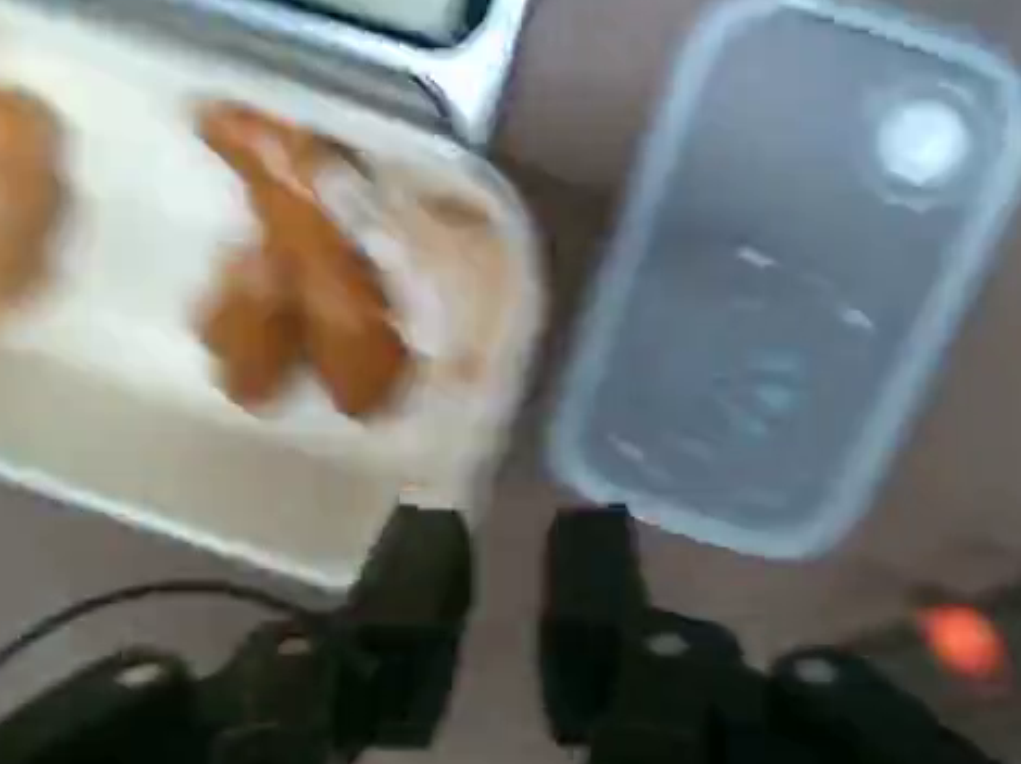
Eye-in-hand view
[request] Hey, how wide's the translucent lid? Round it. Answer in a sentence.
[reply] The translucent lid is roughly 12 centimeters across.
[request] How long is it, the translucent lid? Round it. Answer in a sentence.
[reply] The overall length of the translucent lid works out to 19 centimeters.
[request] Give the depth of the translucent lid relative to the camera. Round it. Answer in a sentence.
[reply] The range from the camera to the translucent lid is 27 centimeters.
